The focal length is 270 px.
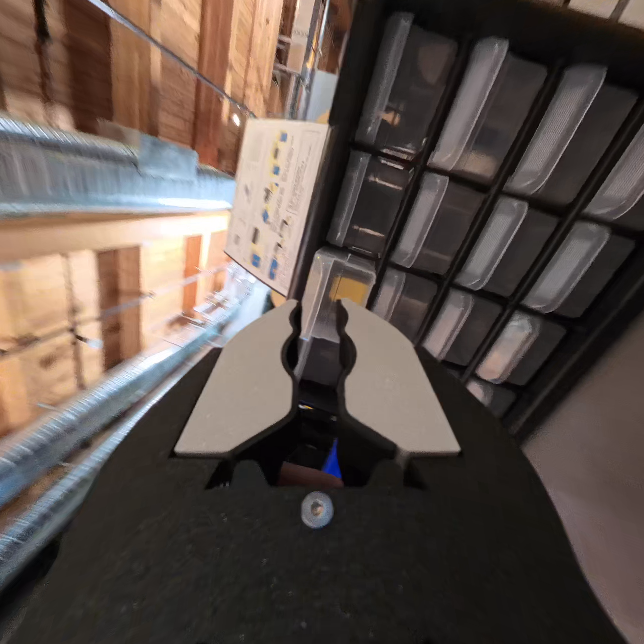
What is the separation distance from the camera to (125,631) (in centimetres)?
3.7

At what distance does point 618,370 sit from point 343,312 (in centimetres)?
18.4

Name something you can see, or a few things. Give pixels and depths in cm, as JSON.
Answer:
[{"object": "black cabinet", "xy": [487, 190], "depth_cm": 16.1}, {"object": "printed sheet", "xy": [275, 198], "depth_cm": 50.3}]

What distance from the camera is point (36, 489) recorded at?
274.9 cm

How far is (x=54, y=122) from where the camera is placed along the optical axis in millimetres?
2148

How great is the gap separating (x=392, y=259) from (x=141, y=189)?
8.538ft

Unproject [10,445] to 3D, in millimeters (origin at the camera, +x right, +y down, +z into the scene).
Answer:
(-2455, 971, 2128)

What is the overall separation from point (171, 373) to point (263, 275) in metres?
4.484

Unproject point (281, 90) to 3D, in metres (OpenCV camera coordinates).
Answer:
(-0.722, -4.180, 4.869)

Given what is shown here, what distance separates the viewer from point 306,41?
13.805ft

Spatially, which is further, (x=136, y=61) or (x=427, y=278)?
(x=136, y=61)

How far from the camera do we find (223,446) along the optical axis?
6.3 centimetres

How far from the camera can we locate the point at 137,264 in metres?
3.157

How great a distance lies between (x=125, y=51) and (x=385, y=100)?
3.581 m

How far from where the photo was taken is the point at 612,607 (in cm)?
13.2

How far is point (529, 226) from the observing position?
16.4cm

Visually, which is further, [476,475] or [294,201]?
[294,201]

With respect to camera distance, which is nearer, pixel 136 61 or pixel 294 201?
pixel 294 201
